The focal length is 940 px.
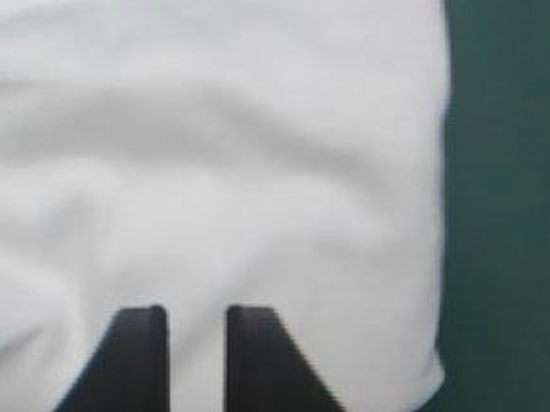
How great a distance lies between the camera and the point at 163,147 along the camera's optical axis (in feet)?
0.938

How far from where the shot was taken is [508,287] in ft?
0.975

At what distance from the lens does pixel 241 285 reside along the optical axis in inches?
11.17

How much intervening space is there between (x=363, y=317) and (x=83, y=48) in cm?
11.7

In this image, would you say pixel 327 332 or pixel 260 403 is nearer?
pixel 260 403

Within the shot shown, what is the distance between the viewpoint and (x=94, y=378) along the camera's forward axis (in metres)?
0.098

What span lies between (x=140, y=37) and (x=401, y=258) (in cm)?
10.4

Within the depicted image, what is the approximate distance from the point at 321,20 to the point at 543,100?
0.231 ft

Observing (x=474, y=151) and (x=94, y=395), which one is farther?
(x=474, y=151)

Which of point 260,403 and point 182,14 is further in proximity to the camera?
point 182,14

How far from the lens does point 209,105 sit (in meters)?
0.285

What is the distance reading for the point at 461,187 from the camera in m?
0.297

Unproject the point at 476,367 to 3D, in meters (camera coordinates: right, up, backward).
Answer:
(0.060, -0.048, -0.298)

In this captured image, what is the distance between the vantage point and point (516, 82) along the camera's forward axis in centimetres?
29.4

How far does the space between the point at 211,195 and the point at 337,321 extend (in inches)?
2.06

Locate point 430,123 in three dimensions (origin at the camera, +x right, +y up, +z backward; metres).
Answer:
(0.047, 0.025, -0.291)

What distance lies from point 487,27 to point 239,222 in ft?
0.317

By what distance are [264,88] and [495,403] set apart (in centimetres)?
11.7

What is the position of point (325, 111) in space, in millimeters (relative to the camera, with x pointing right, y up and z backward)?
(15, 29, -287)

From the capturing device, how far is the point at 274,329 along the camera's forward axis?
11.2 cm

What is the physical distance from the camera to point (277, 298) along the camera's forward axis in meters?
0.284
